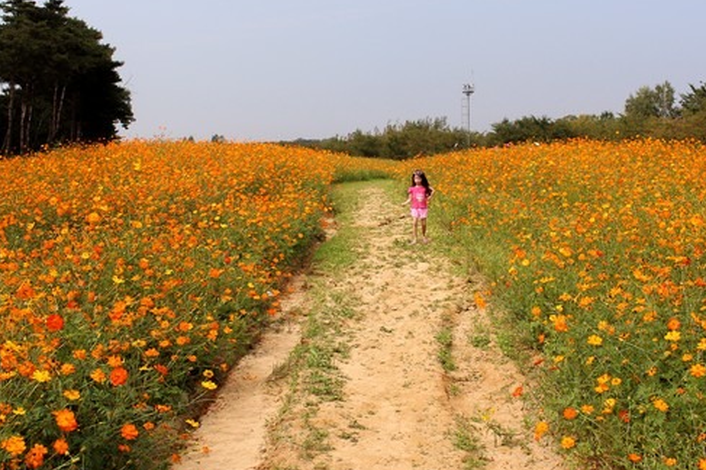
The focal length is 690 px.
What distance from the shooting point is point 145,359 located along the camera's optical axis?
479 cm

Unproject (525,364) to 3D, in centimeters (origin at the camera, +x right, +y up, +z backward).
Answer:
(140, -106, -551)

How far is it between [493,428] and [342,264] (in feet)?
16.3

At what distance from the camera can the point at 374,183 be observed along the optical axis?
2083 centimetres

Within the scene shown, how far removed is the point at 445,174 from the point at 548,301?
9.95 meters

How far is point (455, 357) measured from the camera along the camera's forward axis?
19.8 feet

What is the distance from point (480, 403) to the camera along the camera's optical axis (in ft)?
16.9

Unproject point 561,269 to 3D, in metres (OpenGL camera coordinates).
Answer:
(1.85, -0.30, -6.02)

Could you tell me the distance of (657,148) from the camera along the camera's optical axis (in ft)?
43.7

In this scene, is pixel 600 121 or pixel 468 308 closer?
pixel 468 308

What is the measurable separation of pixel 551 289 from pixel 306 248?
518 cm

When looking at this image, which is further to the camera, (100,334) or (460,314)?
(460,314)

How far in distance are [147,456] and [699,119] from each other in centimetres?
2622

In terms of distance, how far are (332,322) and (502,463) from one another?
2.97m

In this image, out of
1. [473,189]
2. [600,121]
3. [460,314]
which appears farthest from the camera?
[600,121]

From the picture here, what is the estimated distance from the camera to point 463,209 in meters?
11.4

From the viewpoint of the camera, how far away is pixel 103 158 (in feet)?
44.2

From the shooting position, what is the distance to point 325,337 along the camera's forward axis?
6.61 m

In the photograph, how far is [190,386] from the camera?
5.50 meters

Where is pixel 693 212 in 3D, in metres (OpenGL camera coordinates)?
(3.56, 0.23, -7.06)

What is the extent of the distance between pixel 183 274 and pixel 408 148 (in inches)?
1729

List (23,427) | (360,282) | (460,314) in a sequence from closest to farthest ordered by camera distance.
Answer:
1. (23,427)
2. (460,314)
3. (360,282)

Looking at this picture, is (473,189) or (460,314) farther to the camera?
(473,189)
